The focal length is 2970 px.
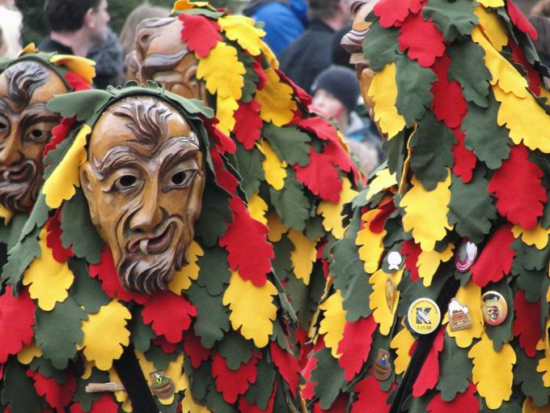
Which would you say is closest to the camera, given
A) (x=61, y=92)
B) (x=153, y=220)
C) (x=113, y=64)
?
(x=153, y=220)

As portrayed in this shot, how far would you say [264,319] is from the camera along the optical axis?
970cm

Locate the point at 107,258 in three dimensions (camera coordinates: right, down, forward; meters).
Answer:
(-0.54, 0.17, 9.55)

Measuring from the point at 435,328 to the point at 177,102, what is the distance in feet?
3.64

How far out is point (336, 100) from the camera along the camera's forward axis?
56.9 ft

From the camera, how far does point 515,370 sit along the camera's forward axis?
935cm

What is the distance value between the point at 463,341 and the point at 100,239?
121 centimetres

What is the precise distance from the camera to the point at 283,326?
9945mm

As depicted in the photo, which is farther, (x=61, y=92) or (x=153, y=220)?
(x=61, y=92)

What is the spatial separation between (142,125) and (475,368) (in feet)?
4.27

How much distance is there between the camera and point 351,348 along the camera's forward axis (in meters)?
10.3

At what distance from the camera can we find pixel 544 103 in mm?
9648

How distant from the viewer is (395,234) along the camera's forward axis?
33.6 ft

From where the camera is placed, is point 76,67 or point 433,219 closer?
point 433,219

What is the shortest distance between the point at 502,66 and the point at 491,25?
232 mm

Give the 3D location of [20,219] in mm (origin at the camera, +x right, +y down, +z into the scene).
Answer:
(-1040, 55, 12125)

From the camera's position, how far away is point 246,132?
498 inches

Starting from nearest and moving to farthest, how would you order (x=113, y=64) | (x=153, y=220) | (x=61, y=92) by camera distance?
(x=153, y=220) → (x=61, y=92) → (x=113, y=64)

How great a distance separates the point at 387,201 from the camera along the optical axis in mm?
10625

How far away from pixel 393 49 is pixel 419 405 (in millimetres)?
1189

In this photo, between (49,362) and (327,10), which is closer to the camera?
(49,362)

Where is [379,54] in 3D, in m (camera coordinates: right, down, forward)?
(0.35, -0.50, 9.84)

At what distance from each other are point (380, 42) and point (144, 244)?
115 cm
